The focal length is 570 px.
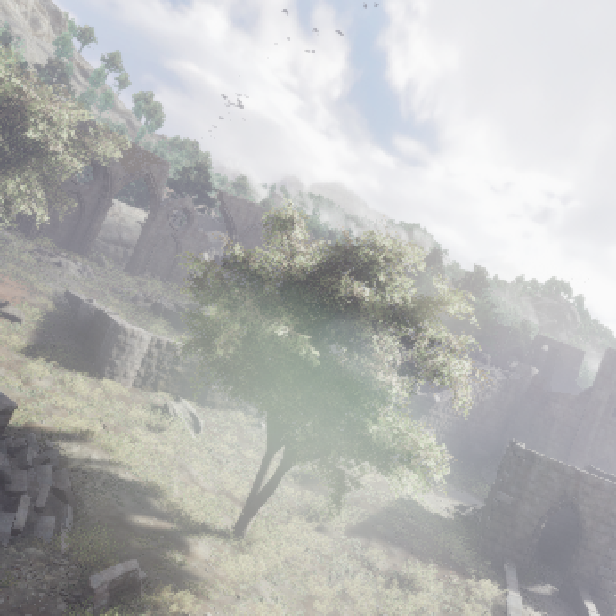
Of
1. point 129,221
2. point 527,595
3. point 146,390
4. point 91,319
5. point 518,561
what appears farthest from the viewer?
point 129,221

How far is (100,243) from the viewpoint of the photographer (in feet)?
203

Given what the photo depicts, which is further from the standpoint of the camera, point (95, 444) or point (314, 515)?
point (314, 515)

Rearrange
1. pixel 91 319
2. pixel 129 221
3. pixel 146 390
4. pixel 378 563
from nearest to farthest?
pixel 378 563, pixel 146 390, pixel 91 319, pixel 129 221

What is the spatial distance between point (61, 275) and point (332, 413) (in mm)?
28398

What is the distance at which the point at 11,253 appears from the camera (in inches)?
1454

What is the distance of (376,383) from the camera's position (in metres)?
13.4

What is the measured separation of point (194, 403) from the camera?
27407 mm

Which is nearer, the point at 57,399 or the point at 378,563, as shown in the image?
the point at 378,563

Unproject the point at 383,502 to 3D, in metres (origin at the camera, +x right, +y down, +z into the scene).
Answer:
(3.21, 8.09, 22.91)

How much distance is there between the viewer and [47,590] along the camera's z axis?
1229 centimetres

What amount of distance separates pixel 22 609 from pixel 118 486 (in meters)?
5.36

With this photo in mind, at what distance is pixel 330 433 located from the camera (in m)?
13.7

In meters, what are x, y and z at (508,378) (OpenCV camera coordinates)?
(15.26, 5.45, 40.96)

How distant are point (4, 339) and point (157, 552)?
13.5 metres

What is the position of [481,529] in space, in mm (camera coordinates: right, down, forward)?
(7947, 10183, 24545)

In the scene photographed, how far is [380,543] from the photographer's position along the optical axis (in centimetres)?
1974

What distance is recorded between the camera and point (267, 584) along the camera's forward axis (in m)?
15.3

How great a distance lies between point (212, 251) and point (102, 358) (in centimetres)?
4939

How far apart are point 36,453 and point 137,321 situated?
20178mm

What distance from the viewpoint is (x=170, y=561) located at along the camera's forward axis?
14.4m

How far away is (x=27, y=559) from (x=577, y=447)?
38.2m
